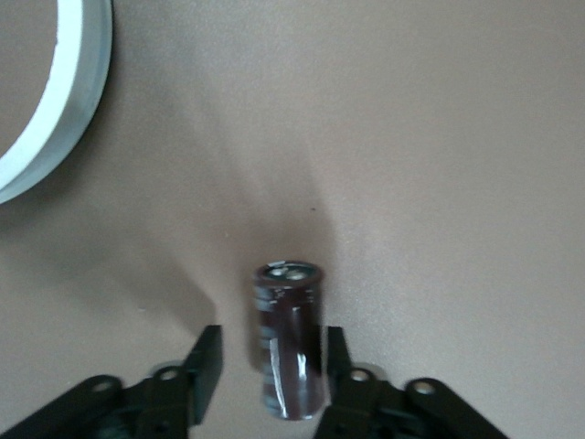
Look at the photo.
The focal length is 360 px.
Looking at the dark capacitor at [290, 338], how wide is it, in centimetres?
2.4 cm

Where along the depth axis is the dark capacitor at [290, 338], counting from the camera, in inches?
Maybe 5.2 in.

